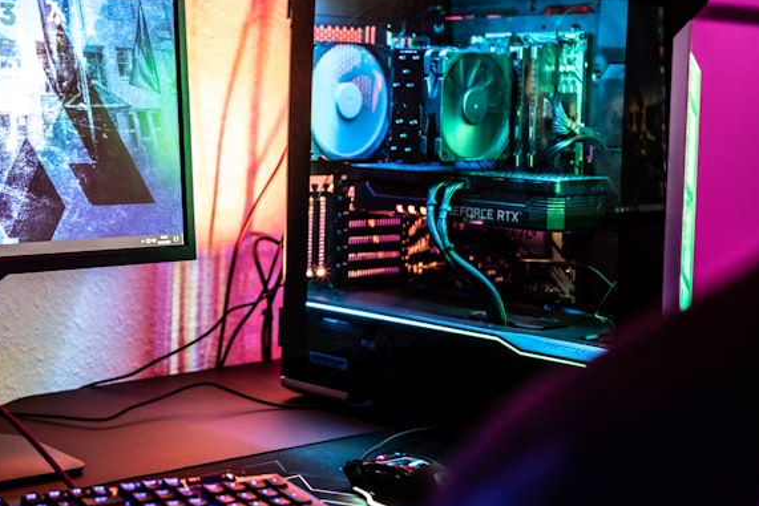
Given the computer mouse near x=395, y=482 and the spot at x=246, y=55, return the one farther from the camera. Answer in a sentence. Answer: The spot at x=246, y=55 is more distant.
Quick check: how far is the computer mouse near x=395, y=482 from the spot at x=546, y=67 in meters? Tell me briefly. Answer: Somewhere around 0.50 m.
At what distance from the camera does the spot at x=573, y=450 appear in meters? Tell me briefly. Answer: Maybe 0.80 m.
